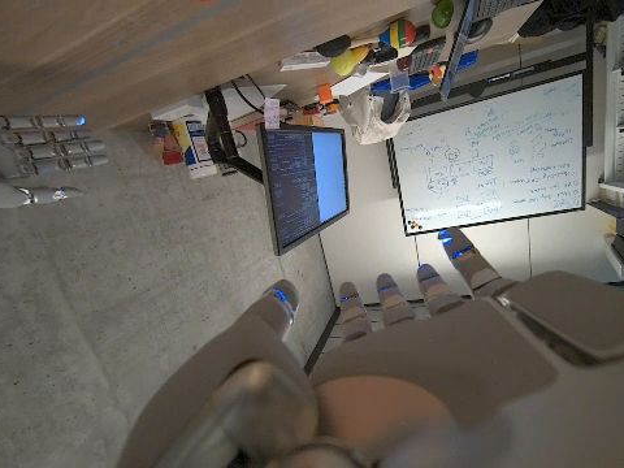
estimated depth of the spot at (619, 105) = 1.58 metres.
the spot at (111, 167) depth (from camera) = 1.16 metres.
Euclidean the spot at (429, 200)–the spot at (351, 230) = 0.79 metres.
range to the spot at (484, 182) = 1.91 metres.
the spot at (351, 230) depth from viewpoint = 2.66 metres.
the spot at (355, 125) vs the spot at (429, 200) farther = The spot at (429, 200).
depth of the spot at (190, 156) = 1.24 metres.
